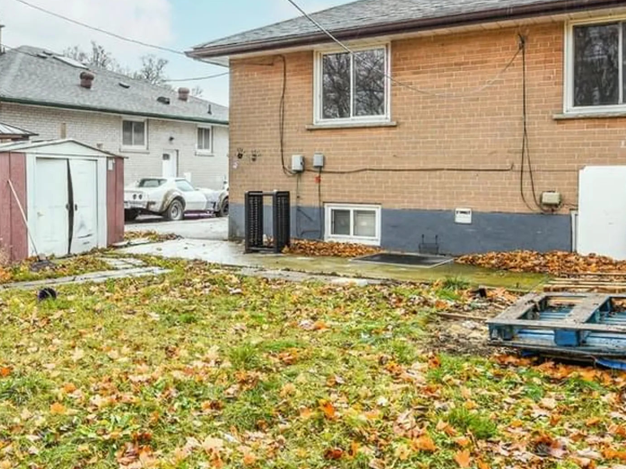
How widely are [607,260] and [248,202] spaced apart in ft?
17.8

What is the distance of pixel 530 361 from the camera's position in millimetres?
5885

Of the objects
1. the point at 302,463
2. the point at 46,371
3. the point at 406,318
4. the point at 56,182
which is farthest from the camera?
the point at 56,182

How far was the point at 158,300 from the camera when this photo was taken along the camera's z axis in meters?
7.93

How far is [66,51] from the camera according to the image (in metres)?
40.1

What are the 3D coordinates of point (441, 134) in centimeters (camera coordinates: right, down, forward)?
(180, -159, 1190)

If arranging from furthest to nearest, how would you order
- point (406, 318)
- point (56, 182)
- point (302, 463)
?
point (56, 182) → point (406, 318) → point (302, 463)

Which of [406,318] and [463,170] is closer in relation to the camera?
[406,318]

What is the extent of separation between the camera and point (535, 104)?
11.3 m

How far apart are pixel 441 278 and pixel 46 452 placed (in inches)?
259

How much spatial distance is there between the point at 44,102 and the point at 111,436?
20.0 metres

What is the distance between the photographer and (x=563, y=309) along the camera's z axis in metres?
6.99

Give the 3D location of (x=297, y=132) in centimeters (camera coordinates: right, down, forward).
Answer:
(-37, -182, 1291)

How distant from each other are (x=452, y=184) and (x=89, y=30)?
1192 centimetres

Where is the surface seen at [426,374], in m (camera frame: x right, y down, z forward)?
(0.69, 0.93, 5.40)

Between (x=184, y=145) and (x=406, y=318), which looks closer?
(x=406, y=318)

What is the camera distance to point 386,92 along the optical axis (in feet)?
40.2

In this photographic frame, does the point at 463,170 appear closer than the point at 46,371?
No

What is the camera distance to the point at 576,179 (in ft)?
36.5

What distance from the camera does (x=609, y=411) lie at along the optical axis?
16.0ft

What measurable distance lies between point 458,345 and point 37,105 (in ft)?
62.8

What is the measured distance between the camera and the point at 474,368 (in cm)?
560

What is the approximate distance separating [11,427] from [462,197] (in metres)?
8.89
